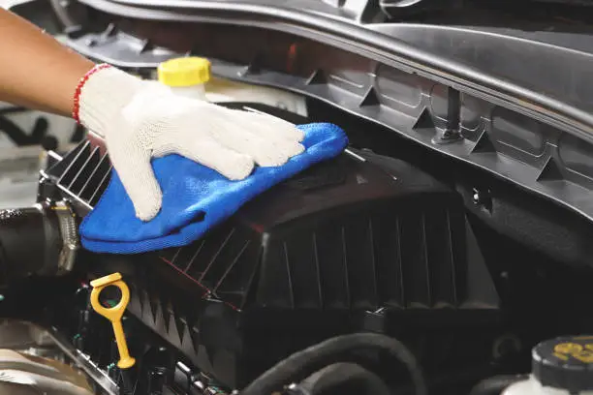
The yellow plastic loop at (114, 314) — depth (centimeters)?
113.0 centimeters
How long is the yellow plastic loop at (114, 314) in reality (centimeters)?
8.2 centimeters
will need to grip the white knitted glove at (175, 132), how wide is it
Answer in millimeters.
106 millimeters
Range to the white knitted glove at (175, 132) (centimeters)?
111.9 centimeters
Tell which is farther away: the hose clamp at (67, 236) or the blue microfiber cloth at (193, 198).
the hose clamp
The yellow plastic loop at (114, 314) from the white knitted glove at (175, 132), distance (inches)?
6.5 inches
